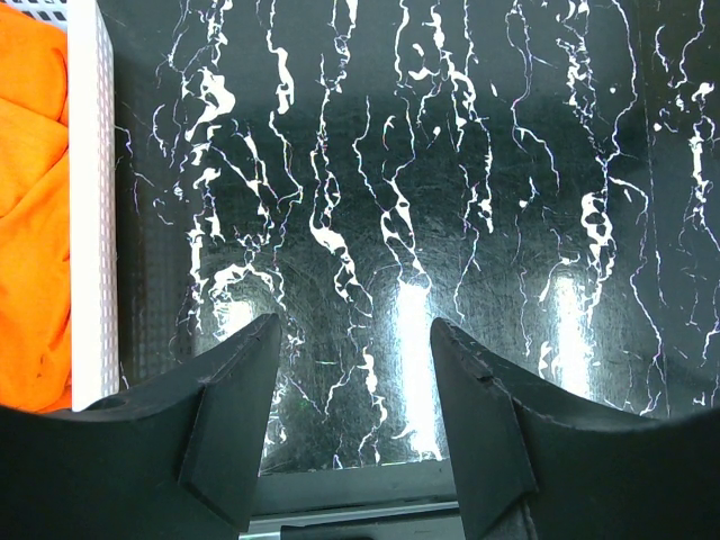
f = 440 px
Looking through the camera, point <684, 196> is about 362 mm away.
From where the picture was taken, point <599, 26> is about 363 mm away.
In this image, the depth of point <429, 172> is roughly 346 mm.
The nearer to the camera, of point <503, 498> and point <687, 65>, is point <503, 498>.
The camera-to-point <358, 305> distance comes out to 336 mm.
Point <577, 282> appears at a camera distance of 351 mm.
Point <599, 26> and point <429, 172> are 195 mm apart.
